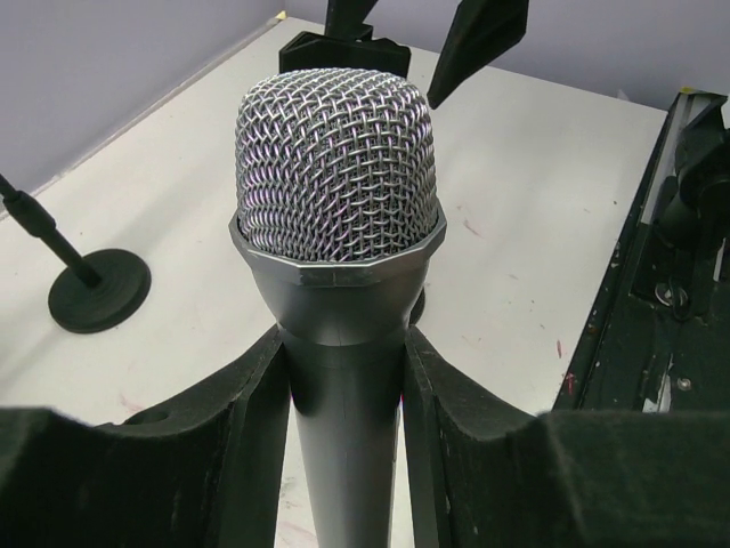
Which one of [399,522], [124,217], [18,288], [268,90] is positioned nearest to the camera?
[268,90]

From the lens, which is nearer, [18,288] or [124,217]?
[18,288]

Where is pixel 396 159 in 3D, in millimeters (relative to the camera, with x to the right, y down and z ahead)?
(6, -24, 91)

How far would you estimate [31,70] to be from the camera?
57.4cm

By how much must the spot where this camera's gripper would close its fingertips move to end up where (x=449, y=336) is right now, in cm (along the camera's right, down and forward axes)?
(9.0, 3.9, 30.6)

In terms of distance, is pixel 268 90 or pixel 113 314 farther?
pixel 113 314

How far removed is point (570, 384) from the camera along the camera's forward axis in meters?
0.420

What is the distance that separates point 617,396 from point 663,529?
0.445 m

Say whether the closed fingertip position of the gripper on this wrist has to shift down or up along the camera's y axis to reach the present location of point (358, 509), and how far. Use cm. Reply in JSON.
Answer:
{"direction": "down", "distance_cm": 5.6}

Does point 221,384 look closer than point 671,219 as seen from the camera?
Yes

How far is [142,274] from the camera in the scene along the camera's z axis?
0.508 m

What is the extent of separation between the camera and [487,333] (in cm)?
45.5

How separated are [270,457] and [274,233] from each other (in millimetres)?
52

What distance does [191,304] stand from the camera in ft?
1.626

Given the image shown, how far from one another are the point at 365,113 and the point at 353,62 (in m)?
0.194

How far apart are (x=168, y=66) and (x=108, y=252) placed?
38.8 cm

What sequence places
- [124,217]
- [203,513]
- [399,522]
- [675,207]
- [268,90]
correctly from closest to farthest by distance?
[203,513], [268,90], [399,522], [675,207], [124,217]

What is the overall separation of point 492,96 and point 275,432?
0.699 metres

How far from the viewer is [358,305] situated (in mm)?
100

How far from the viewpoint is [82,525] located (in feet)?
0.139

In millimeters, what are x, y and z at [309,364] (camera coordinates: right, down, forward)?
(-15, 22, 116)

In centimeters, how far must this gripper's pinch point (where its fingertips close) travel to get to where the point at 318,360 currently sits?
3.5

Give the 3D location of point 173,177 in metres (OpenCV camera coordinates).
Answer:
(-0.272, -0.143, 0.622)

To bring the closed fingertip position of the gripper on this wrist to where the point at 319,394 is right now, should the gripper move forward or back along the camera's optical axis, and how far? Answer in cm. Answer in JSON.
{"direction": "back", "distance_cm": 2.8}

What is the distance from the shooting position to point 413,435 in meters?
0.096

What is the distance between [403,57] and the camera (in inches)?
10.35

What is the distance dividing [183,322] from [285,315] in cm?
41.9
